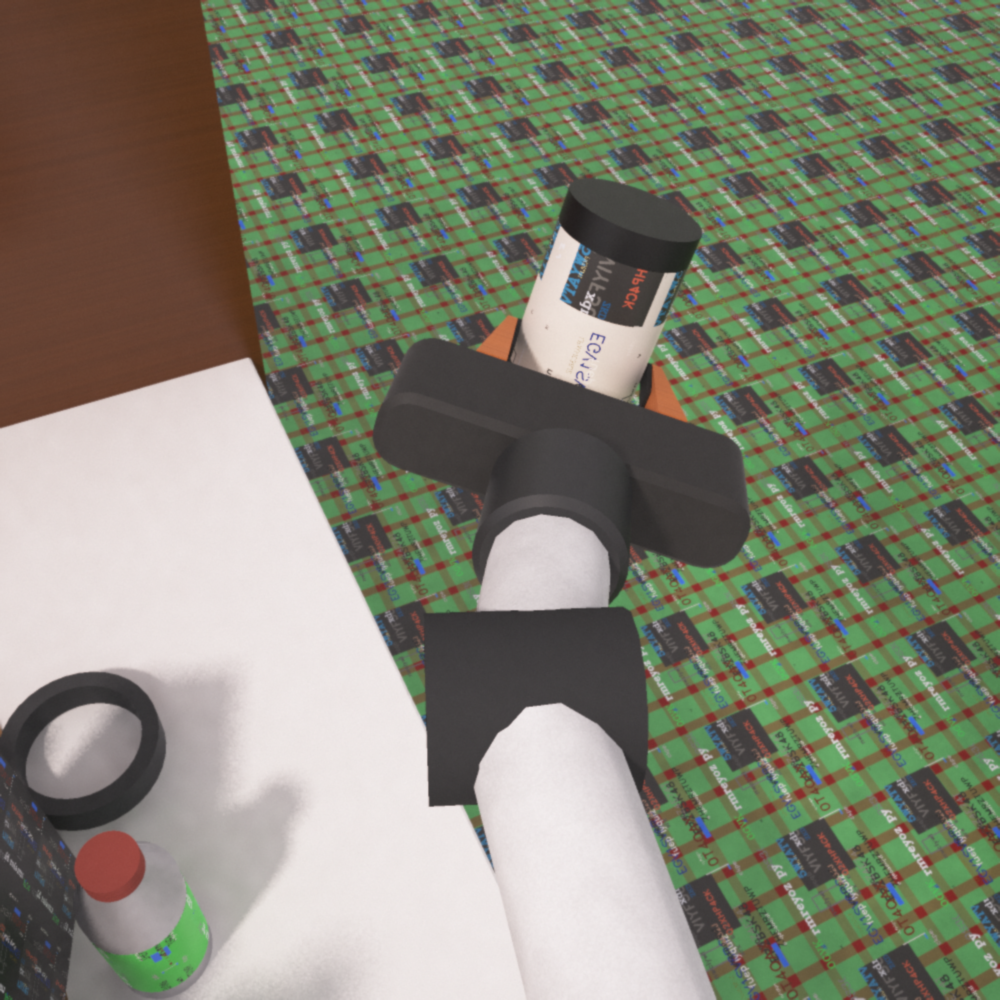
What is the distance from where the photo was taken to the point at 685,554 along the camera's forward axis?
0.437m

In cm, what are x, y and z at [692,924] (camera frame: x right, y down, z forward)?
(26.7, 59.0, 153.6)

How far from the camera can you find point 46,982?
23.06 inches

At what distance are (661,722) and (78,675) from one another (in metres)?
1.164

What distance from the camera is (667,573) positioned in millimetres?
1900

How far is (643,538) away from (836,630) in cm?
150.9

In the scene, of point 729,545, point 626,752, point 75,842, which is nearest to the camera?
point 626,752

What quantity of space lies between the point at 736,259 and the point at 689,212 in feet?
0.595

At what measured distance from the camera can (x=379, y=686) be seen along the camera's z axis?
2.446ft

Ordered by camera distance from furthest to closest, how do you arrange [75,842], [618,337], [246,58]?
[246,58] > [75,842] > [618,337]

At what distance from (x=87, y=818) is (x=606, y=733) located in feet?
1.559

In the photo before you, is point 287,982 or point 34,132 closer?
point 287,982

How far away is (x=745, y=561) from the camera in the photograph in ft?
6.308

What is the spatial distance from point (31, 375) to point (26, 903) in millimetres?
430

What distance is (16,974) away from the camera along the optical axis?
0.542 m

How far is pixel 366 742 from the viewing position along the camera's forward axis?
72.0cm

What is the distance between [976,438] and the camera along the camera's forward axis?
212.7cm

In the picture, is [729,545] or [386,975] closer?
[729,545]

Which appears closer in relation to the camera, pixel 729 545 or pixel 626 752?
pixel 626 752

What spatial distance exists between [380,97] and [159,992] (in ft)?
8.169

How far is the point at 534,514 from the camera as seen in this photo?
0.373 metres

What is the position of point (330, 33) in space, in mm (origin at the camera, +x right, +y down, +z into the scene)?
(-448, -1232, 2920)

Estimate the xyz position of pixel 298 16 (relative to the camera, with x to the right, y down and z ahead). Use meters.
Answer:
(-0.540, -1.297, 2.965)
